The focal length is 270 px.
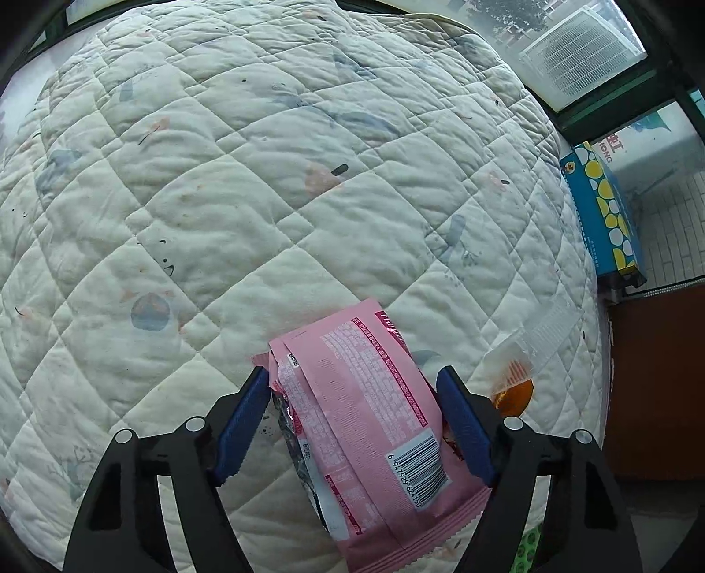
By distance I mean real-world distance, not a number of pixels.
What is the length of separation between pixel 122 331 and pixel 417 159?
230 mm

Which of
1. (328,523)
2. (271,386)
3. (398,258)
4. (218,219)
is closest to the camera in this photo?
(328,523)

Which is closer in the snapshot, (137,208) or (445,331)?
(137,208)

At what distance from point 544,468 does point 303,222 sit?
157mm

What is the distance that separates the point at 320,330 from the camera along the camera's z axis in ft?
0.38

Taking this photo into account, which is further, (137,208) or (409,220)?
(409,220)

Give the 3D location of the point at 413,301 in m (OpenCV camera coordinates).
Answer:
(0.038, 0.001, 0.163)

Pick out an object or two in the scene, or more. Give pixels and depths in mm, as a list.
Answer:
- pink wrapper (365, 423): 90 mm
- quilt (264, 198): 142 mm

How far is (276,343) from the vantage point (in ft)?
0.38

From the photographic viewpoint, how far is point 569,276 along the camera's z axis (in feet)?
0.81

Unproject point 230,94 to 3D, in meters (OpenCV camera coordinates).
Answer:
(-0.091, -0.154, 0.145)

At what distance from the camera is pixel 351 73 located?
0.19 metres

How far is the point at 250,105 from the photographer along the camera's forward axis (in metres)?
0.15

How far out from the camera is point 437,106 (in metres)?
0.22

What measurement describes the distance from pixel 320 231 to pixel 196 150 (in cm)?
9.9

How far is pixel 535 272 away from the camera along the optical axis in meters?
0.22

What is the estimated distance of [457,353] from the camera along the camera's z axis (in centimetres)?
16.9

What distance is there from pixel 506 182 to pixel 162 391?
32.9 centimetres
